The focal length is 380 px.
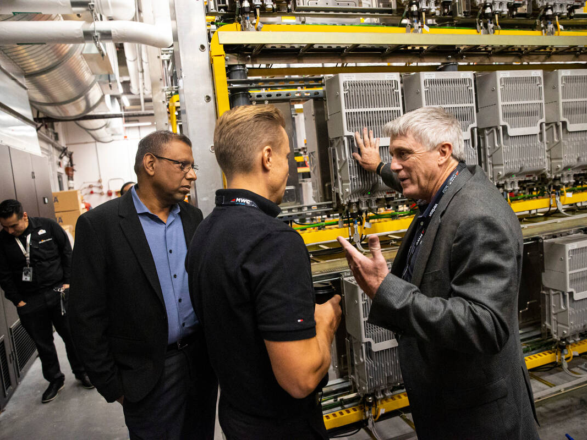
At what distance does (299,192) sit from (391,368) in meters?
1.18

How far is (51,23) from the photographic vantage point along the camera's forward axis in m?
3.35

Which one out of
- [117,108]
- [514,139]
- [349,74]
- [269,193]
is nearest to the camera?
[269,193]

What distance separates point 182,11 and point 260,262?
1.44m

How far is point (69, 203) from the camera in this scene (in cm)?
784

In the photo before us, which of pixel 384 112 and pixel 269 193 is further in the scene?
pixel 384 112

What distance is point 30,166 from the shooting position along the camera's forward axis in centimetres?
488

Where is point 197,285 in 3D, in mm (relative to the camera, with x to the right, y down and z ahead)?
(-269, 184, 1073)

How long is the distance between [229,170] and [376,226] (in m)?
1.40

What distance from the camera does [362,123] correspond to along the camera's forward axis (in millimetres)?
2086

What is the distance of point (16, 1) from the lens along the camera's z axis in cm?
297

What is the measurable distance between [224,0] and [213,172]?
0.93 metres

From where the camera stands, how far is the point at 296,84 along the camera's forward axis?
2.19 m

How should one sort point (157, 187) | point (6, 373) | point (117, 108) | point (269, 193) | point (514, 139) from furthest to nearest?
point (117, 108) → point (6, 373) → point (514, 139) → point (157, 187) → point (269, 193)

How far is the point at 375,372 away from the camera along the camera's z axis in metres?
2.16

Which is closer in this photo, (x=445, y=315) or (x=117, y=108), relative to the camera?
(x=445, y=315)

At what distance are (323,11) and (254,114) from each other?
1.61 metres

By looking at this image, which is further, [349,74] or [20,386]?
[20,386]

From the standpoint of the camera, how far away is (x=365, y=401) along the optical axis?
88.4 inches

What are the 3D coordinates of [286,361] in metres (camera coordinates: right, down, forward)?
(-0.02, 0.35, 0.94)

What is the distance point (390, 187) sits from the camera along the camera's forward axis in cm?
212

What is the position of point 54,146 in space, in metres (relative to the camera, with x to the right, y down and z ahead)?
(-6.29, -1.95, 9.99)

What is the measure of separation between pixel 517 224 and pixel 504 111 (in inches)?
57.3
